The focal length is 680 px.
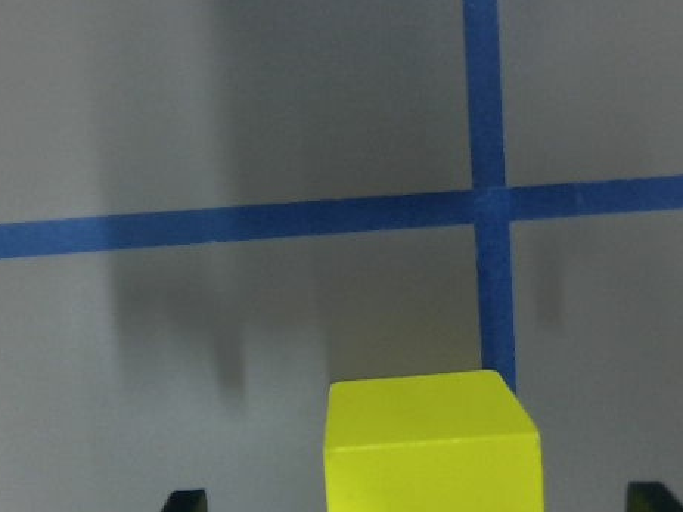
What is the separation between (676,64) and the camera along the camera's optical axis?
19.2 cm

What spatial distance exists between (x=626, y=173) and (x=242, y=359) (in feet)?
0.407

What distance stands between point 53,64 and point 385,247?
106 mm

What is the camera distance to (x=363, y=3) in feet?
0.625

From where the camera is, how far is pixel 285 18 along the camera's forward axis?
191mm

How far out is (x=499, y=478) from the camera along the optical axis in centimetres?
15.5

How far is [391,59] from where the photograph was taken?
7.57 inches

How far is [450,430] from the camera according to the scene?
16.0cm

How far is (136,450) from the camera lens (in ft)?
0.673

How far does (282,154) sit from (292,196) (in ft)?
0.041

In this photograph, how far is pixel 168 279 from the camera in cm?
20.0

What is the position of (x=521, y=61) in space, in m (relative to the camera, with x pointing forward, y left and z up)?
(0.192, -0.051, 0.055)

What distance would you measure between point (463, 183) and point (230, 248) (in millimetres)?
70

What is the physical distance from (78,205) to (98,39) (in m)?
0.047

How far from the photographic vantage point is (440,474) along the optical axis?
6.09 inches

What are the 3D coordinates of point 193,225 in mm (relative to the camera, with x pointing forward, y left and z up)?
(198, 42, 9)

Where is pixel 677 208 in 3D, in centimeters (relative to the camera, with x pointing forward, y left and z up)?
(19.7, -9.8, 1.4)

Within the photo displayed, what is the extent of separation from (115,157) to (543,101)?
123 millimetres
